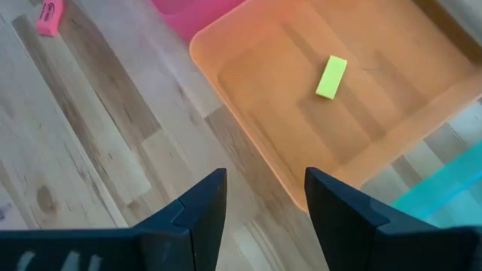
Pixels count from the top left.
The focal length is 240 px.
If a hand at the photo's centre retreats from the small yellow eraser seen at (327,89), does it go left or right?
[1] left
[2] right
1
If the gripper is at the image centre, which way, right or left, must it move in the image to get away from the small yellow eraser seen at (327,89)?
[1] left
[2] right
1
